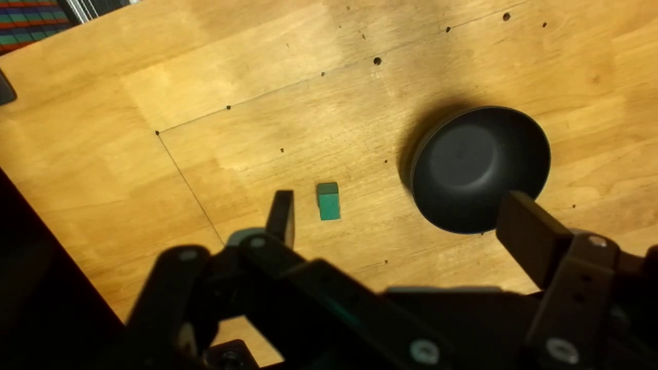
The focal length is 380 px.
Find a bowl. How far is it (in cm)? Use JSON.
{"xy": [478, 164], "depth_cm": 55.1}
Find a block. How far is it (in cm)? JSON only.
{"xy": [329, 201], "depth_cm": 53.1}
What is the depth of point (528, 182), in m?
0.52
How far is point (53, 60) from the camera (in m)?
0.47
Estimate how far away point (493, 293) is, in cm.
9.6
